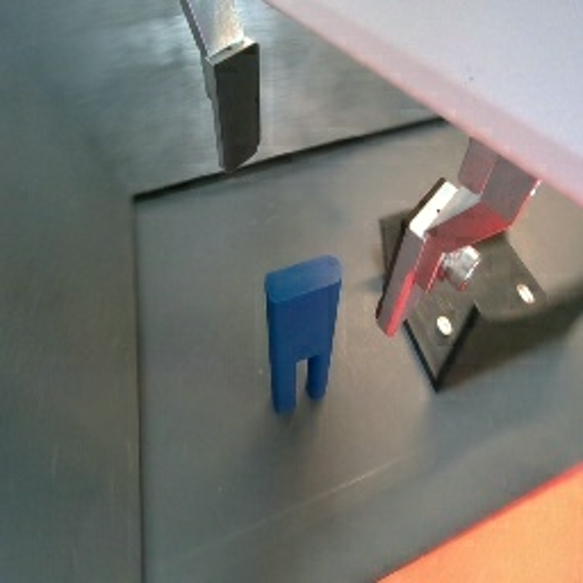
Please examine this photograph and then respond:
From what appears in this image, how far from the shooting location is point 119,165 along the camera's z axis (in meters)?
0.341

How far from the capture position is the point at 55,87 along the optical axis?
325 millimetres

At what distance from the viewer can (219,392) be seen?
259 mm

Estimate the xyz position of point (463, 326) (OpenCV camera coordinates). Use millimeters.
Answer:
(108, 15, 214)

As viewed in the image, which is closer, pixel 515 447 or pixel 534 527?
pixel 534 527

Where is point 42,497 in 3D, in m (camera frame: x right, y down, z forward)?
(-0.123, 0.078, 0.179)

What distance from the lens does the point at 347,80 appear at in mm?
381

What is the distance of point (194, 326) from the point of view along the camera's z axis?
0.285 m

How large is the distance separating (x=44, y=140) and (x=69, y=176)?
0.094 ft

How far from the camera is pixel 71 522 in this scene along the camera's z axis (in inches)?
7.24

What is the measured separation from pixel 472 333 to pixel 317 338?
0.306ft

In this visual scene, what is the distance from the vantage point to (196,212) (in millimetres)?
347

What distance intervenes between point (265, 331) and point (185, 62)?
21.7 cm

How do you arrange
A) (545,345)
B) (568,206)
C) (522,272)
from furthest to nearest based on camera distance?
(568,206) > (522,272) > (545,345)

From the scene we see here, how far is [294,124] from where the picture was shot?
37.2cm

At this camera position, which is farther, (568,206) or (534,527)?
(568,206)

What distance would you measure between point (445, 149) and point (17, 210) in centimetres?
39.7

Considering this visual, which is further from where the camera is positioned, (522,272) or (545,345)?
(522,272)

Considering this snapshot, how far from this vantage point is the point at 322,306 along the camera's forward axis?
0.610 feet

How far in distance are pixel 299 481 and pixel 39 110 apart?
1.017 feet

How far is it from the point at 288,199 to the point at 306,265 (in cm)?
18.3

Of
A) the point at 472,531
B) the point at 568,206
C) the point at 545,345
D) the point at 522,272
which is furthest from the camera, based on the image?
the point at 568,206

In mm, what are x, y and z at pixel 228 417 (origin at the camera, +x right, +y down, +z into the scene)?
(-39, 65, 250)
